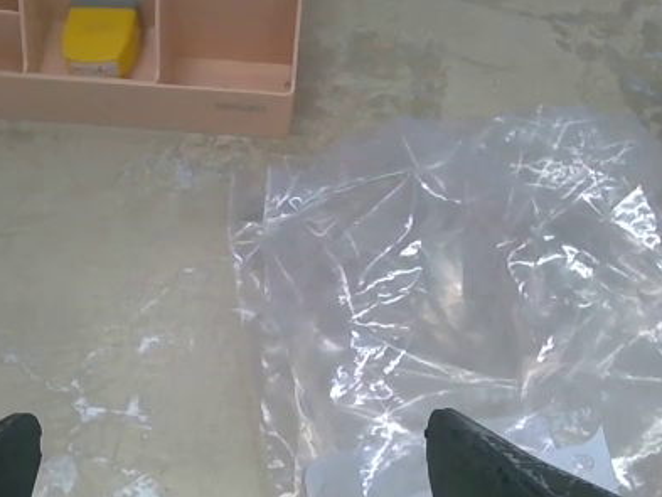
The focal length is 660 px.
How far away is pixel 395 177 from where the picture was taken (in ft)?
1.416

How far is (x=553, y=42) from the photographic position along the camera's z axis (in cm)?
50.5

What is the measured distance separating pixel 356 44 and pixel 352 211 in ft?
0.453

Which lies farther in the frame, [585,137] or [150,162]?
[585,137]

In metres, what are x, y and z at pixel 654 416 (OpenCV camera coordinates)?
(0.180, 0.094, 0.373)

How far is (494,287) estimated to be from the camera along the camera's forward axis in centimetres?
40.2

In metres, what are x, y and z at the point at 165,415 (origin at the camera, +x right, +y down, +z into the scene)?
(-0.089, 0.090, 0.342)

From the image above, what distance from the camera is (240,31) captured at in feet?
1.427

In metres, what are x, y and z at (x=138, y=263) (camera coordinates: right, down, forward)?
(-0.114, 0.009, 0.382)

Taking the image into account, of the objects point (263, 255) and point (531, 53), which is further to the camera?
point (531, 53)

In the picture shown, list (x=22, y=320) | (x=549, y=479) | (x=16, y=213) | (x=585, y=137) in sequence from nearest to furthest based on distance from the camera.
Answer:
(x=549, y=479) → (x=22, y=320) → (x=16, y=213) → (x=585, y=137)

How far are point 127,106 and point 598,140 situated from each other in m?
0.313

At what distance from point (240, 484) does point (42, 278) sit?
166mm

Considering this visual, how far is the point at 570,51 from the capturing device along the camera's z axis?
1.651ft

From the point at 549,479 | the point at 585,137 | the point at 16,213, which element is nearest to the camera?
the point at 549,479

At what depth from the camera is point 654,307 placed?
1.341 feet

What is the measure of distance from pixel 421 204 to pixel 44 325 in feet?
0.787

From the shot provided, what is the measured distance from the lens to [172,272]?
0.382m

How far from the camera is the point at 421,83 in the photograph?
0.473m

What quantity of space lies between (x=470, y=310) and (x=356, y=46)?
21.0cm

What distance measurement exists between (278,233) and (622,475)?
23.4cm

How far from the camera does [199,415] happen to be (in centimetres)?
34.5
